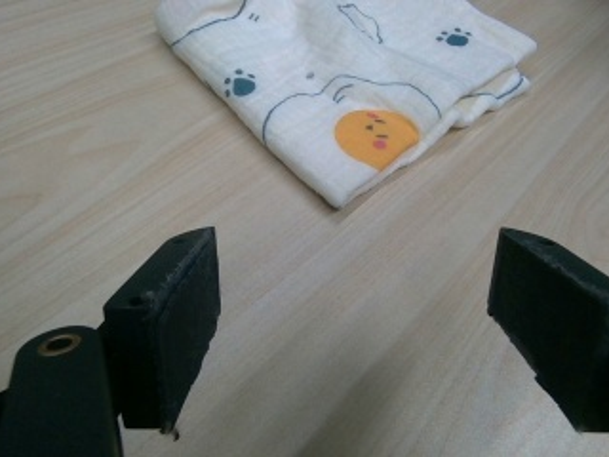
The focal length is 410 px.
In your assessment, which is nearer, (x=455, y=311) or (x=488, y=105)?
(x=455, y=311)

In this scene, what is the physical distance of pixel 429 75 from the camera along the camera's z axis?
0.187 m

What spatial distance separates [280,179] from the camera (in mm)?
167

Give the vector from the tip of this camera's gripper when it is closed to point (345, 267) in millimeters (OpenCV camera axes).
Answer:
(0, 7, 34)

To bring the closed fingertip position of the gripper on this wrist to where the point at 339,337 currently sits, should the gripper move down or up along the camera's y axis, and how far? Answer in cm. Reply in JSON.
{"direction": "down", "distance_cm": 2.9}

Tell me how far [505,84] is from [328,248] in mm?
132

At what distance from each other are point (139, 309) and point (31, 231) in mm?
108

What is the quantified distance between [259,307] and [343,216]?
4.8 centimetres

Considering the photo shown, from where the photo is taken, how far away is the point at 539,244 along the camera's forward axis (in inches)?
3.35

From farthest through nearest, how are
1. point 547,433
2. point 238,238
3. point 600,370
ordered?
point 238,238 → point 547,433 → point 600,370

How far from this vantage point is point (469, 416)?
0.120m

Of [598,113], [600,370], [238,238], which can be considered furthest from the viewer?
[598,113]

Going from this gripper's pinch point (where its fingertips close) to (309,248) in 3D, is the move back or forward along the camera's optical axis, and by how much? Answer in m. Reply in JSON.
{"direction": "forward", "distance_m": 0.037}

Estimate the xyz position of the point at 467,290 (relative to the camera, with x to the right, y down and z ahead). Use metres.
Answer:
(0.057, 0.022, 0.143)

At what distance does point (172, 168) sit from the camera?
0.167m

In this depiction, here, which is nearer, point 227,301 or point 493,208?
point 227,301

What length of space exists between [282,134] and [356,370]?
3.79 inches

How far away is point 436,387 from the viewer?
124 millimetres

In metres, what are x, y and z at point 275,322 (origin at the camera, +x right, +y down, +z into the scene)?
(-0.009, 0.030, 0.133)

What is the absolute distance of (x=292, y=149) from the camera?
166mm

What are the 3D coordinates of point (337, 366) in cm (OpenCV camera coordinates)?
(1.0, 4.2, 12.6)

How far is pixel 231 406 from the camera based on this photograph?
118 mm

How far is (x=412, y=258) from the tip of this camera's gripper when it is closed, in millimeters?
45

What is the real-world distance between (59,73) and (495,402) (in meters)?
0.226

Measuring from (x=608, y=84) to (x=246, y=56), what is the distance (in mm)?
197

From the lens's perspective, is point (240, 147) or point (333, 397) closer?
point (333, 397)

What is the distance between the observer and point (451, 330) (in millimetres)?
135
